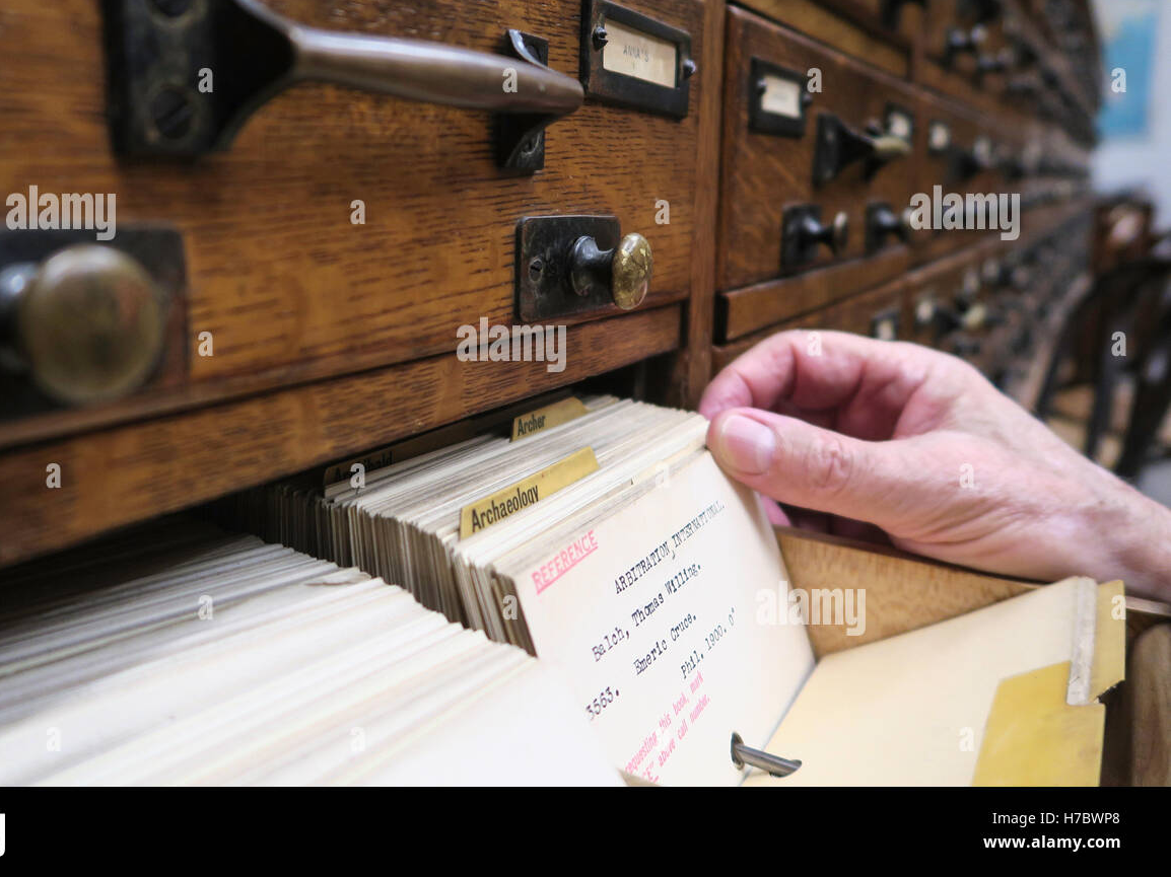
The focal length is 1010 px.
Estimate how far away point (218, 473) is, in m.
0.188
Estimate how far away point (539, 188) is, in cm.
24.8
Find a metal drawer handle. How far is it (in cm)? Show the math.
Position in the image: (279, 56)
Opposite edges: (106, 28), (580, 103)
Size in pixels = sqrt((580 - 106)^2 + (103 - 28)^2) = 480 px
Physical size: about 8.0 cm
Distance from the camera = focal length * physical size / size in pixels = 1010 * 8.0 / 480 = 16.8 cm
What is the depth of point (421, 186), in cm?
21.4
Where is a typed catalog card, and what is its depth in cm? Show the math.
Position in the image: (671, 626)
Opposite edges: (658, 478), (695, 784)
Size in pixels = sqrt((695 - 658)^2 + (784 - 478)^2) = 308 px
Physical size: about 7.6 cm
Distance from the camera = focal length * physical size / size in pixels = 1010 * 7.6 / 308 = 24.9 cm
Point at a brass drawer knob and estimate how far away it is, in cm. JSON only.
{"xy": [75, 322], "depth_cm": 14.6}
